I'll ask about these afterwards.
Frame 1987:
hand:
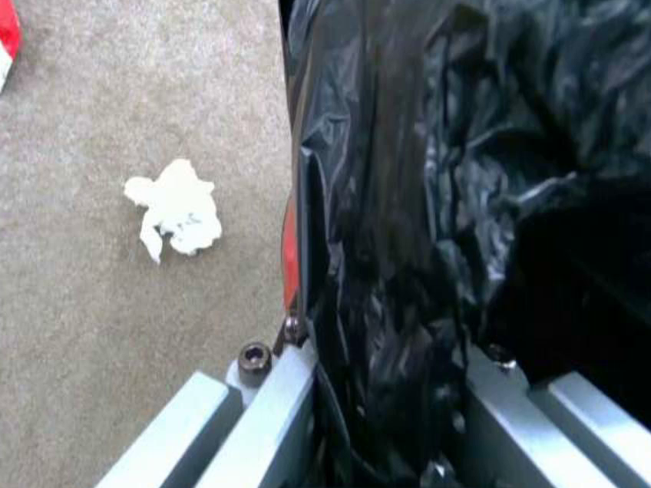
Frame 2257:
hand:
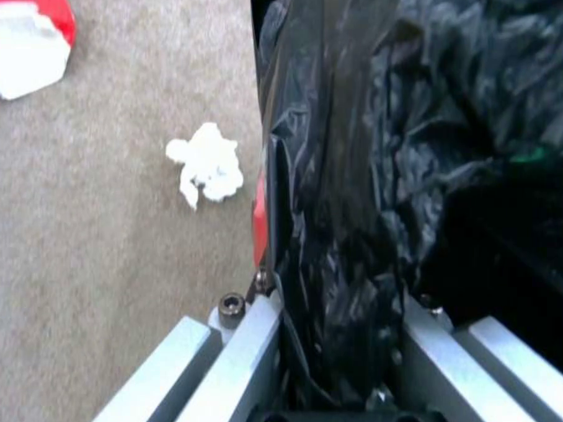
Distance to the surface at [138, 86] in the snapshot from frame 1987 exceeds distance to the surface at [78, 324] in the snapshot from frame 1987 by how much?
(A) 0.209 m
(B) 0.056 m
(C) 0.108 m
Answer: (C) 0.108 m
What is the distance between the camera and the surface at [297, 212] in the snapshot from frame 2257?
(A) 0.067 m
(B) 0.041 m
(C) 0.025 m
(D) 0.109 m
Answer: (D) 0.109 m
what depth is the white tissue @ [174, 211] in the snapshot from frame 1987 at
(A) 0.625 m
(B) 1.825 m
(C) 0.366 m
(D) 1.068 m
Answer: (C) 0.366 m
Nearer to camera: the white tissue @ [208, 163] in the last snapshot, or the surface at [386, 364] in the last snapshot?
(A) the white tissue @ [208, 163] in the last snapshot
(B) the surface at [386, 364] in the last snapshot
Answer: (B) the surface at [386, 364] in the last snapshot
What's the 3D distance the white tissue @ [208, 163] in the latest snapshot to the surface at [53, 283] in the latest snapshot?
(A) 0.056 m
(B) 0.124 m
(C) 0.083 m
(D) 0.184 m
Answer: (D) 0.184 m
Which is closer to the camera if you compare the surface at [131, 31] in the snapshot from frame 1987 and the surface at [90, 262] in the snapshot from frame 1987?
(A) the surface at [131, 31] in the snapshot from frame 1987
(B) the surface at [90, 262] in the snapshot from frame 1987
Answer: (B) the surface at [90, 262] in the snapshot from frame 1987
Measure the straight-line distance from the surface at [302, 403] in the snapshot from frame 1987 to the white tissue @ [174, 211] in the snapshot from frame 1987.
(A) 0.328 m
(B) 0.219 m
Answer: (A) 0.328 m
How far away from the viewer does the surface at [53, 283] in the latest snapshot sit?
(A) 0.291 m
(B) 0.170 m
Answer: (A) 0.291 m
